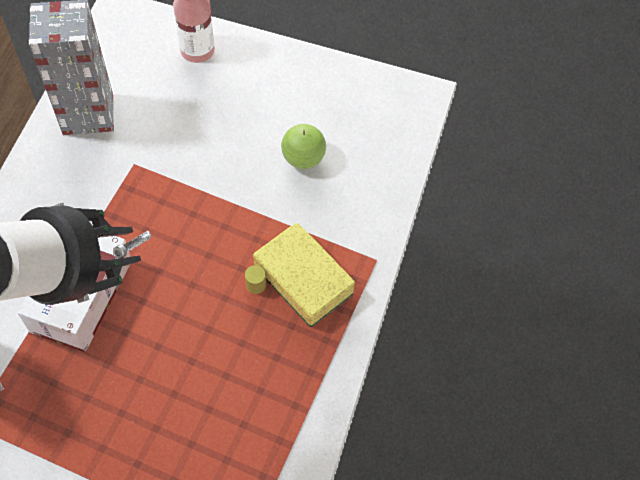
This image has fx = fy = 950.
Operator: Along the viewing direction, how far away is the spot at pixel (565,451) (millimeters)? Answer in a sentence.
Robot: The depth of the spot at pixel (565,451) is 1964 mm.
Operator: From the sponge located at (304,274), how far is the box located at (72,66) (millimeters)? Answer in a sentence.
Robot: The sponge located at (304,274) and the box located at (72,66) are 379 mm apart.
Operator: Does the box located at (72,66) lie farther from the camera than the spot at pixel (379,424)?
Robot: no
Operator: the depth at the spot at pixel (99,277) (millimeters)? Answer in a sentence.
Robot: The camera sees the spot at pixel (99,277) at a depth of 1119 mm.
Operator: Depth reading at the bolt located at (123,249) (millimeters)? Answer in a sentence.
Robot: Looking through the camera, the bolt located at (123,249) is about 885 mm away.
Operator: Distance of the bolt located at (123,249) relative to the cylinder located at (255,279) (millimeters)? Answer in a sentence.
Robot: The distance of the cylinder located at (255,279) from the bolt located at (123,249) is about 292 mm.
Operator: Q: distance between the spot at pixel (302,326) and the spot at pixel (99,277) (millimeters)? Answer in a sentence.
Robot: From the spot at pixel (302,326) to the spot at pixel (99,277) it is 249 mm.
